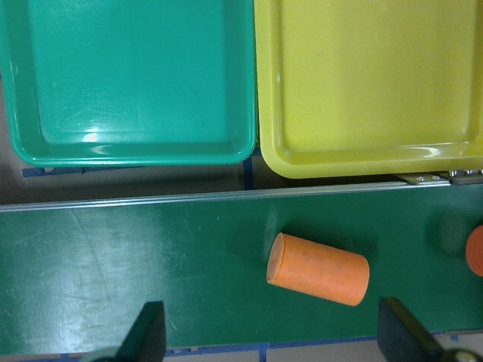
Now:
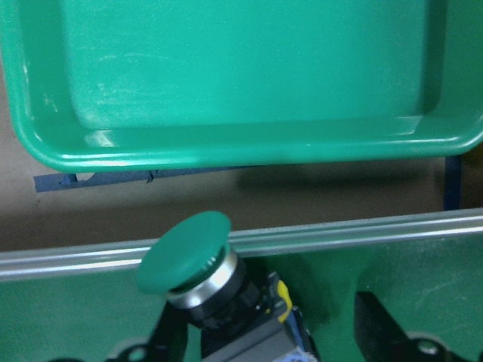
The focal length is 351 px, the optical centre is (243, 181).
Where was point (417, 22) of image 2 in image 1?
[220, 94]
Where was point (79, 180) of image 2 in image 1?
[46, 171]
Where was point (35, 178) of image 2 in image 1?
[22, 169]
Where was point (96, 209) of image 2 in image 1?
[54, 187]
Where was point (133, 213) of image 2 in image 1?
[74, 190]
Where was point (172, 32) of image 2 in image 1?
[93, 97]
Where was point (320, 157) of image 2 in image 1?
[162, 163]
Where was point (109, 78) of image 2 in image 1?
[61, 119]
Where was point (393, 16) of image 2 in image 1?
[207, 90]
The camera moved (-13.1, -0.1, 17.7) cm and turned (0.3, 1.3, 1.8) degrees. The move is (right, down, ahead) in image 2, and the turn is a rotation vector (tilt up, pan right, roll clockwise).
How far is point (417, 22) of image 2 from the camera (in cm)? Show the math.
Same point in image 1: (220, 94)
Lens distortion: small
With the camera's turn undone = (220, 94) rotated by (-0.3, -1.3, -1.8) degrees = (209, 97)
Disparity in x = 209 − 417 = -208 px
Pixels from centre = 209 − 243 = -34 px
Depth = (focal length × move right − pixels from centre × move ahead) ÷ disparity = (351 × (-13.1) − (-34) × 17.7) ÷ (-208) = (-4598.1 − (-601.8)) ÷ (-208) = -3996.3 ÷ (-208) = 19.2 cm
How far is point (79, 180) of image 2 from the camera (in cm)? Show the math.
Same point in image 1: (46, 171)
Lens distortion: small
With the camera's turn undone = (46, 171) rotated by (-0.3, -1.3, -1.8) degrees = (35, 179)
Disparity in x = 35 − 79 = -44 px
Pixels from centre = 35 − 243 = -208 px
Depth = (focal length × move right − pixels from centre × move ahead) ÷ disparity = (351 × (-13.1) − (-208) × 17.7) ÷ (-44) = (-4598.1 − (-3681.6)) ÷ (-44) = -916.5 ÷ (-44) = 20.8 cm
